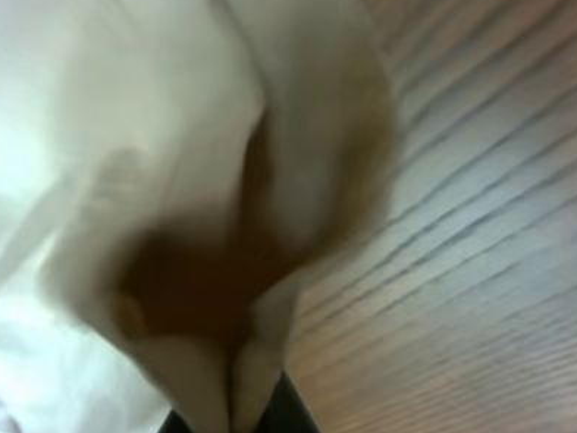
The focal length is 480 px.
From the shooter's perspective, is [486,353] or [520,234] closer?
[520,234]

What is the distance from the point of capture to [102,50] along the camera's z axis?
0.121 m

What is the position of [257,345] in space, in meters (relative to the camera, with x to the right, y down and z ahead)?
(-0.011, 0.045, 0.169)

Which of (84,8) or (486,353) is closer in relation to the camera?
(84,8)

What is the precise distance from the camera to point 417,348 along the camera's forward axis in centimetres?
17.6

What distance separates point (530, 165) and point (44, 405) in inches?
8.16

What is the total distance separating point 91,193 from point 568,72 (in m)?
0.135

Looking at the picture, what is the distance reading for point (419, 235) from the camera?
153 millimetres

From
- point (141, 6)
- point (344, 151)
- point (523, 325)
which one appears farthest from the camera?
point (523, 325)

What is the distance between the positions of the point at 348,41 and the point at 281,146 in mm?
32

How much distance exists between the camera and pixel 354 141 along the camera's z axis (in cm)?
13.4

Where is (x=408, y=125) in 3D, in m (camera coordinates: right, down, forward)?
(0.033, -0.025, 0.136)

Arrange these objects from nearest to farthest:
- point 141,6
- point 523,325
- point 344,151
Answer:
point 141,6, point 344,151, point 523,325

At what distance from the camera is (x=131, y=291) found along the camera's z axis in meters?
0.170

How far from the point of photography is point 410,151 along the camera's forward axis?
0.458 ft

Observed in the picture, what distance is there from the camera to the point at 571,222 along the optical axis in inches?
5.71

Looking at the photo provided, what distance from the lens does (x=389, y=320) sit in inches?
6.75

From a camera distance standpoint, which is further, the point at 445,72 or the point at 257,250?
the point at 257,250

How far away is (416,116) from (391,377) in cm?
10.1

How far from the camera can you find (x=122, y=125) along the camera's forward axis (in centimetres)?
13.2

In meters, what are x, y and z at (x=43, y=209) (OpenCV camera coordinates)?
(-0.080, -0.002, 0.148)

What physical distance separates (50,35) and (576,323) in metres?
0.180

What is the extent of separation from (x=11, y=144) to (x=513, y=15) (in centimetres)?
14.4
